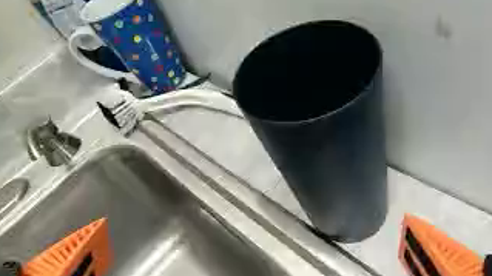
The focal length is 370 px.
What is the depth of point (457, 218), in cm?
29.5
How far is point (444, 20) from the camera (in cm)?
19.5
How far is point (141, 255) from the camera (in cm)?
59.0
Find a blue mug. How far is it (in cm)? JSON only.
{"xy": [122, 17], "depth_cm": 43.7}
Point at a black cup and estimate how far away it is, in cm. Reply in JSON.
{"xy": [307, 87], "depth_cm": 25.9}
